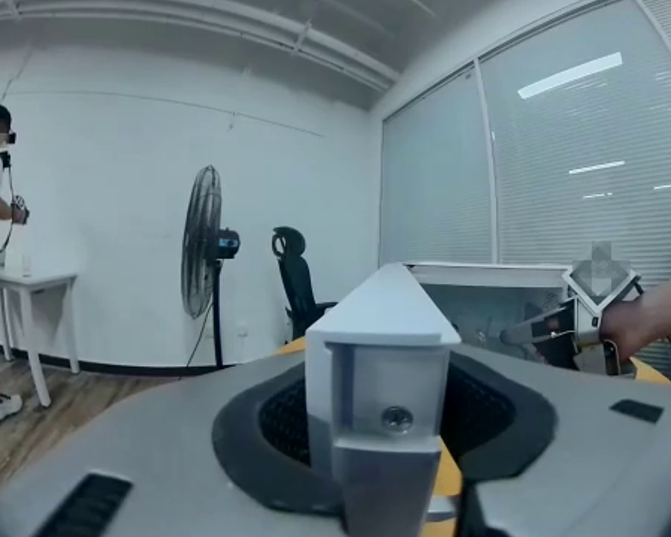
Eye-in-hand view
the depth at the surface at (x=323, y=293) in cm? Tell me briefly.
I'd say 196.5 cm.
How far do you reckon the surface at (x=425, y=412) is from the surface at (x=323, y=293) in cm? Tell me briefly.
Close to 189.9 cm.
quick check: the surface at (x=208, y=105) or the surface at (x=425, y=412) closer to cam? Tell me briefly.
Looks like the surface at (x=425, y=412).
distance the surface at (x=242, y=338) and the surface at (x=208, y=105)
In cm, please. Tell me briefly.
About 190.1 cm, straight-line.
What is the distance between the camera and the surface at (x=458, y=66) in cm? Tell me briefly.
Estimated at 102.9 cm.
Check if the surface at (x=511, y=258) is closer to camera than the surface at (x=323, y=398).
nope
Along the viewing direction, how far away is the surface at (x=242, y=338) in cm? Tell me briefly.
Close to 178.5 cm.
